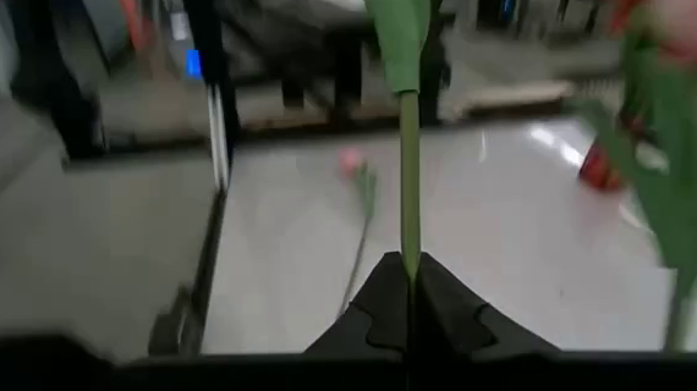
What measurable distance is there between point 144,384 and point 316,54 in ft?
3.333

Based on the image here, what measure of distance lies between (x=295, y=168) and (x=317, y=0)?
27.16 inches

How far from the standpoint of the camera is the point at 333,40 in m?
0.969

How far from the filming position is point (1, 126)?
292.3 cm

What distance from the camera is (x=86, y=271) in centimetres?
164.2

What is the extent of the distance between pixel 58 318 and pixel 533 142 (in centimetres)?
165.1

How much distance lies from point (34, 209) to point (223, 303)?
215.5 cm

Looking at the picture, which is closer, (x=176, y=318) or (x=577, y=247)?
(x=176, y=318)

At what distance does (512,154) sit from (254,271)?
0.473 metres

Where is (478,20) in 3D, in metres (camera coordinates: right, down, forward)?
(1.557, -2.091, 4.668)

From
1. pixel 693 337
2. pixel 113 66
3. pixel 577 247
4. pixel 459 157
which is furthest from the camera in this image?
pixel 113 66

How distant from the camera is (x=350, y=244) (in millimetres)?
506

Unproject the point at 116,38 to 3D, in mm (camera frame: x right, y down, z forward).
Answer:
(-2070, -1406, 3664)

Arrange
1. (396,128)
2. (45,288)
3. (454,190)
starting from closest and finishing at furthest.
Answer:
(454,190) → (396,128) → (45,288)

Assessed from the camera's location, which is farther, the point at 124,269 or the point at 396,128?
the point at 124,269

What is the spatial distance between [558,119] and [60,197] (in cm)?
236.3

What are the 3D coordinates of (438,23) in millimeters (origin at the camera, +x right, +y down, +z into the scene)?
(148, -282, 647)

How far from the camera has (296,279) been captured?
462 mm

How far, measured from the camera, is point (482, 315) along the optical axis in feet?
0.222

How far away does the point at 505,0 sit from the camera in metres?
4.450

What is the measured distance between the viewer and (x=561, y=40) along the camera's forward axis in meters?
4.195

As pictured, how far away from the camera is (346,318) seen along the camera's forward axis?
0.069m

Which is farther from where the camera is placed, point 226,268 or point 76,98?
point 76,98
